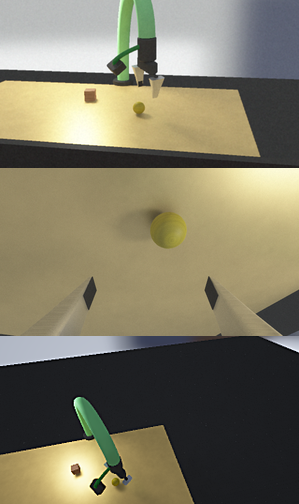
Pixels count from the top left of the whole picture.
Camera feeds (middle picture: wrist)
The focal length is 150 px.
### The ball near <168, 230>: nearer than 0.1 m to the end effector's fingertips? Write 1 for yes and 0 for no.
1

